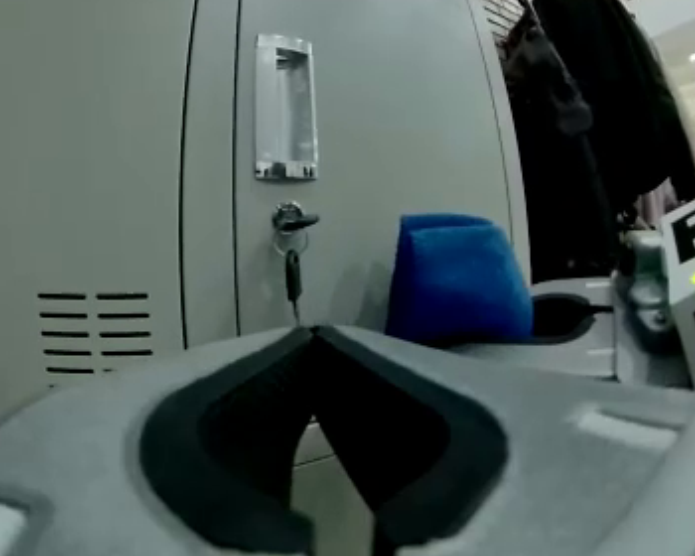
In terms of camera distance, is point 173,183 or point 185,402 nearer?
point 185,402

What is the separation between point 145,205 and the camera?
145mm

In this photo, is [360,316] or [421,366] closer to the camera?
[421,366]

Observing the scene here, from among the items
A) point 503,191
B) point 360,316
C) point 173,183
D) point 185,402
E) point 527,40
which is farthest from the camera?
point 527,40

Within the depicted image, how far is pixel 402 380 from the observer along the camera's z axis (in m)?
0.080

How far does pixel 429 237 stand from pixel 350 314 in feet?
0.263

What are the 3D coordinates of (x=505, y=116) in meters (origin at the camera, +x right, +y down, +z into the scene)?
(0.175, -0.162, 0.272)

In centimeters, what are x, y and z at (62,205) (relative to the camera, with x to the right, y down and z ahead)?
(-15.9, -3.0, 12.3)

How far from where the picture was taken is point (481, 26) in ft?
0.824

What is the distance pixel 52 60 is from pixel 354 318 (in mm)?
263

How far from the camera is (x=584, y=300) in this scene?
6.09 inches

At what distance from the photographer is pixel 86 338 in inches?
5.55

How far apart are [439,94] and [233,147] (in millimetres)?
189

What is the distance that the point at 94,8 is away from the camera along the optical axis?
0.329ft

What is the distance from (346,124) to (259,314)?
0.143m

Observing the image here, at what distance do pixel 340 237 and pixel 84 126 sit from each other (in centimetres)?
17.7

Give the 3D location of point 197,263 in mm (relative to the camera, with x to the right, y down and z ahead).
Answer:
(-86, -6, 163)

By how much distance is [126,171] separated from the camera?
0.136m

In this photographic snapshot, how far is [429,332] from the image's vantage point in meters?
0.172

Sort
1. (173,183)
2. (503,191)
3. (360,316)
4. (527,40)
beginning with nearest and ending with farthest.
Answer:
(173,183)
(360,316)
(503,191)
(527,40)

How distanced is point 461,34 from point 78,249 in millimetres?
380

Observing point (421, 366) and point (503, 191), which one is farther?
point (503, 191)

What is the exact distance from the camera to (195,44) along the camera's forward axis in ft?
0.449
